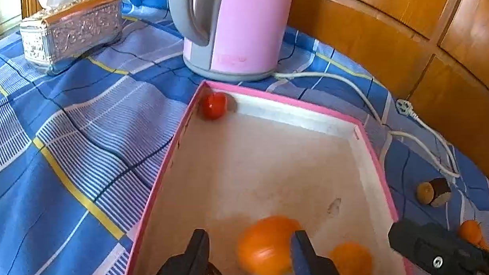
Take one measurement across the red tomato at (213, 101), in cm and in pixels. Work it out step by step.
Actual span ≈ 3.0 cm
Edge pixels: (212, 120), (215, 91)
Apparent span = √((215 - 212)² + (120 - 91)²) = 29 px
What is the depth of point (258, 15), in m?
0.25
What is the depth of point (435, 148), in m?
0.34
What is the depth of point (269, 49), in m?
0.30
